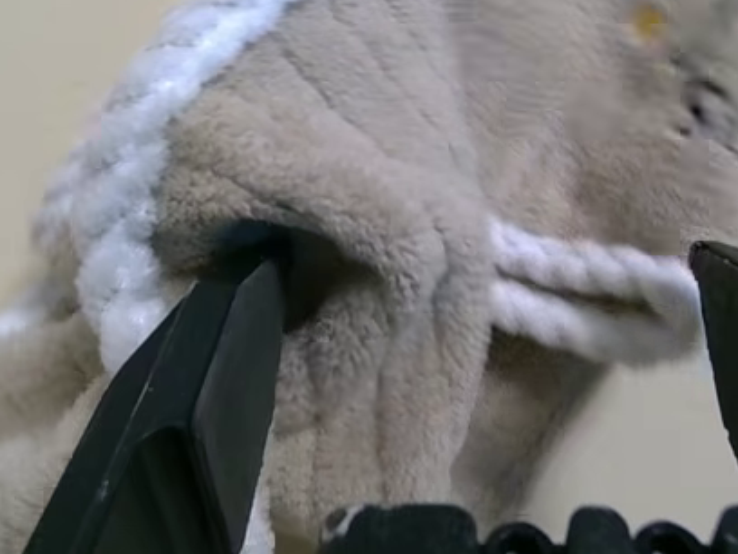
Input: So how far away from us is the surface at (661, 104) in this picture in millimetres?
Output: 158 mm
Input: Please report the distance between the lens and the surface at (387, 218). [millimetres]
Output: 123 mm
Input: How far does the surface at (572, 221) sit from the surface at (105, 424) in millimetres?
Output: 105 mm
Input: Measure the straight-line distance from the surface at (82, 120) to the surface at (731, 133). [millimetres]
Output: 157 mm
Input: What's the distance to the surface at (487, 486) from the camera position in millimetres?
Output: 148 mm
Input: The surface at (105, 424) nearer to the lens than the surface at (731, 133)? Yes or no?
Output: yes
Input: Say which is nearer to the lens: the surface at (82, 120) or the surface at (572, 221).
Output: the surface at (572, 221)
